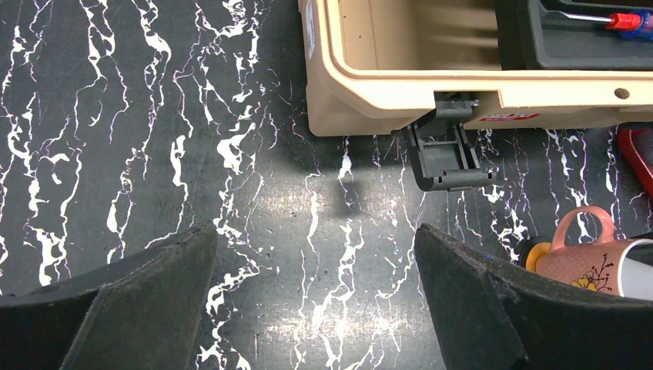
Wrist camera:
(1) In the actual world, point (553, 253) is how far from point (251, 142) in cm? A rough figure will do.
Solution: 36 cm
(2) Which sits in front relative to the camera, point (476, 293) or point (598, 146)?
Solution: Point (476, 293)
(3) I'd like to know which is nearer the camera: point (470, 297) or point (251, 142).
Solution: Point (470, 297)
